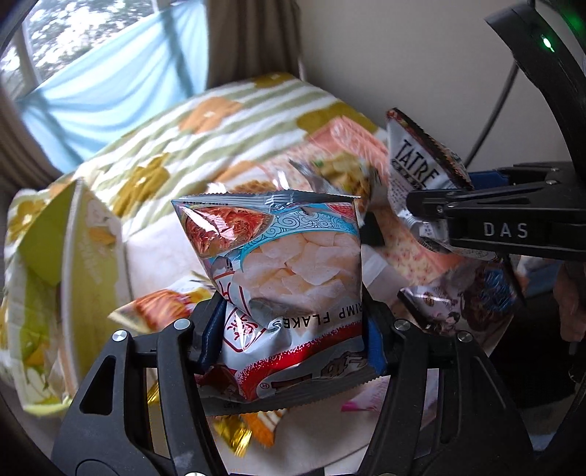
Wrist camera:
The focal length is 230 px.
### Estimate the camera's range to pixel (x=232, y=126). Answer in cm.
Depth: 77.5 centimeters.

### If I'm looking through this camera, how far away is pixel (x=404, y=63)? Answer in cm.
Around 56.3 centimeters.

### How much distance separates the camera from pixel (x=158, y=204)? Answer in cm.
Pixel (x=158, y=204) sits about 58.0 centimeters away.

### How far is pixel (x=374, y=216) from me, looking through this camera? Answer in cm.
The depth is 29.1 centimeters.

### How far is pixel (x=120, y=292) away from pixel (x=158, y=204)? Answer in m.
It's about 0.421 meters.

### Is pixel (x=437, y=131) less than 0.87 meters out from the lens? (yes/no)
yes

